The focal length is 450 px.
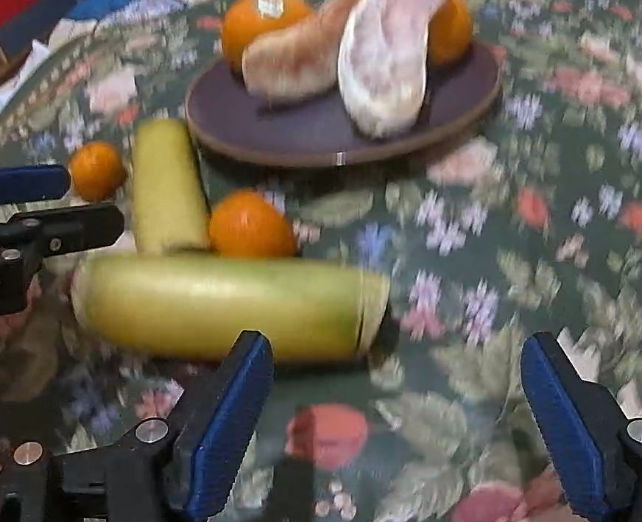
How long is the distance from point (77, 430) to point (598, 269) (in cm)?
23.5

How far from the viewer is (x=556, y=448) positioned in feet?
0.268

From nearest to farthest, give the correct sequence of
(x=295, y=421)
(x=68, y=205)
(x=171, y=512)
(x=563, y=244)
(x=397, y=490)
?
(x=171, y=512) → (x=397, y=490) → (x=295, y=421) → (x=563, y=244) → (x=68, y=205)

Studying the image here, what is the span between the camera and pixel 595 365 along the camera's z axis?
0.510ft

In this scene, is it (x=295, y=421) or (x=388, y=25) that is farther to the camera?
(x=388, y=25)

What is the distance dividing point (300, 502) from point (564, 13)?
0.415 meters

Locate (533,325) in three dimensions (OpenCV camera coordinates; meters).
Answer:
(0.081, 0.026, 0.162)

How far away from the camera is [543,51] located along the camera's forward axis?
287 millimetres

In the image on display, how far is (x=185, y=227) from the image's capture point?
18.9 centimetres

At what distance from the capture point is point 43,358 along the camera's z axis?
0.181 m

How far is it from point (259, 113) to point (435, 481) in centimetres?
22.4

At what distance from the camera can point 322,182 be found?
0.741 ft

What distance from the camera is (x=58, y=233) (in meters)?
0.155

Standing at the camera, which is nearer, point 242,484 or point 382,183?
point 242,484

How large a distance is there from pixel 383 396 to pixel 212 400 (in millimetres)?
82

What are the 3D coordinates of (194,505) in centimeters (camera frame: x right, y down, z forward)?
(-2.3, 4.2, 6.9)

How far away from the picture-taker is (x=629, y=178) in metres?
0.202

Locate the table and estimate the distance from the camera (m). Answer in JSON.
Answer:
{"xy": [626, 218], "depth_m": 0.189}
